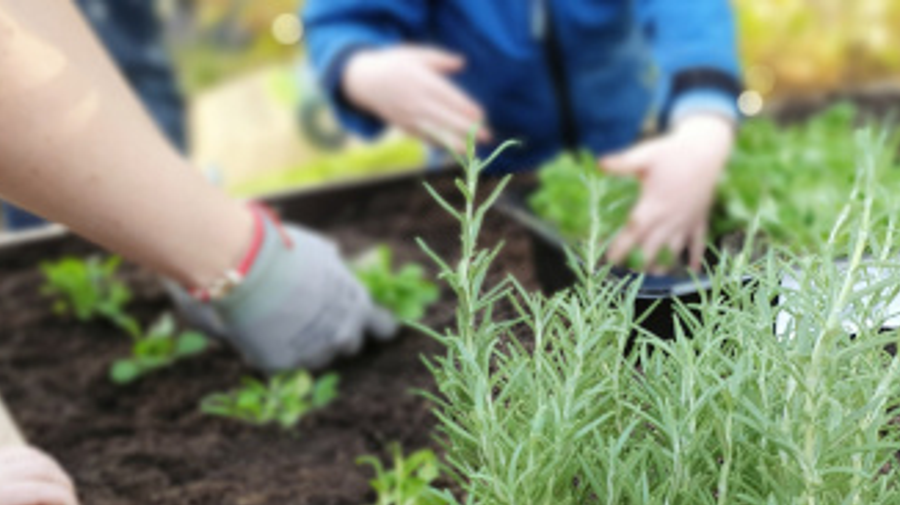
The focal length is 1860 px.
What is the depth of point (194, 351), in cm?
125.3
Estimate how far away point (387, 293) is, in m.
1.226
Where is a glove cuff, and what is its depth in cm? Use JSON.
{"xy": [247, 258], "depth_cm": 110.0}
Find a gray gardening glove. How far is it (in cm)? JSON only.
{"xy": [291, 304], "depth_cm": 114.1}
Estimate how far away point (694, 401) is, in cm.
76.5
